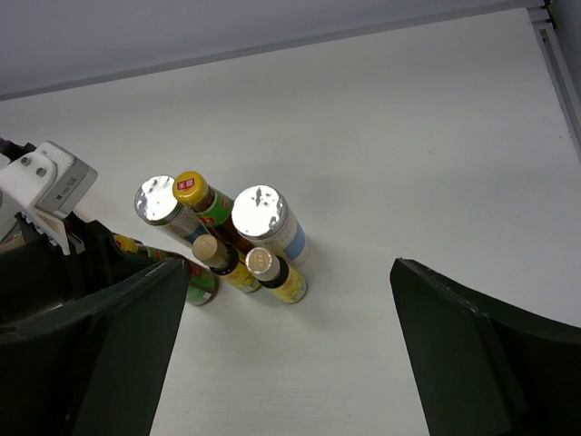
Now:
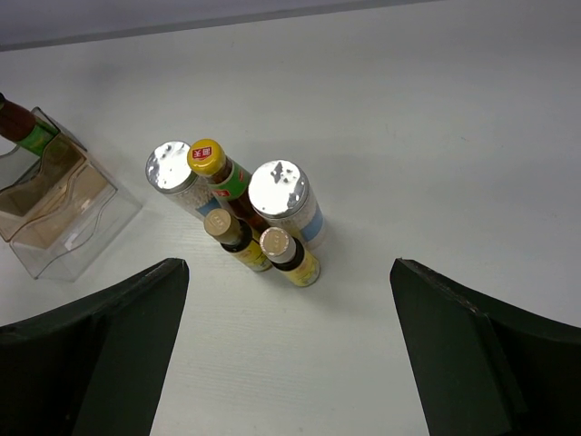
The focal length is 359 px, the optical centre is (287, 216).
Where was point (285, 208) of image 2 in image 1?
[267, 229]
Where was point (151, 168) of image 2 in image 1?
[139, 202]
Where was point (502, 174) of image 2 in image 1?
[467, 182]
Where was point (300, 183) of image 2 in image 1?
[279, 204]
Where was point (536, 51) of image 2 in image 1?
[486, 68]
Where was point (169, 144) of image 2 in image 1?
[155, 179]
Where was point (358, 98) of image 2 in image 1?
[329, 122]
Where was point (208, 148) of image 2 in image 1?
[191, 179]
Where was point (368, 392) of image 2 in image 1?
[362, 400]
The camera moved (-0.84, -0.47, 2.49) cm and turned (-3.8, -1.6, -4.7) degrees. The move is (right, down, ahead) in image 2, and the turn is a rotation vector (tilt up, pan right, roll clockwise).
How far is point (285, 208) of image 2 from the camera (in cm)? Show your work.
In image 1: (267, 229)
Lens distortion: small
With the camera's turn undone = (267, 229) rotated by (3.8, 1.6, 4.7) degrees = (277, 204)
Parallax in x = 277 - 285 = -8 px, too small to triangulate
Depth ≈ 32.6 cm
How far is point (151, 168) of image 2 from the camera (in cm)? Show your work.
In image 1: (139, 202)
Lens distortion: small
With the camera's turn undone = (139, 202) rotated by (3.8, 1.6, 4.7) degrees = (152, 167)
Parallax in x = 152 - 151 = 1 px, too small to triangulate
Depth ≈ 37.2 cm
